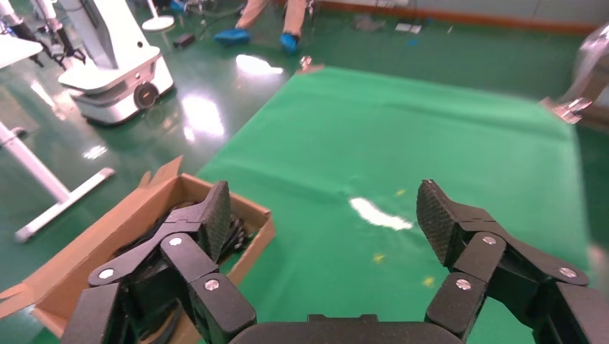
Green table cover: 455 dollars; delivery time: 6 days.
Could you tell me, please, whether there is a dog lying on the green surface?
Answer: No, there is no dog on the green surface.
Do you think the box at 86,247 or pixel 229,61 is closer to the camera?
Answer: box at 86,247
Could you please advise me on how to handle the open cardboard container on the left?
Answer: Support it from underneath with both hands and keep it upright so that the dark items inside don't spill out.
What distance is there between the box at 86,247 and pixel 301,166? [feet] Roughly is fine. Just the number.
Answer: 1
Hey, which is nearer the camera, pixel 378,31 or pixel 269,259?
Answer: pixel 269,259
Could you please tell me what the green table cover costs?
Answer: The green table cover costs 455 dollars.
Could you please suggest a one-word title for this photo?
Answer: Workspace
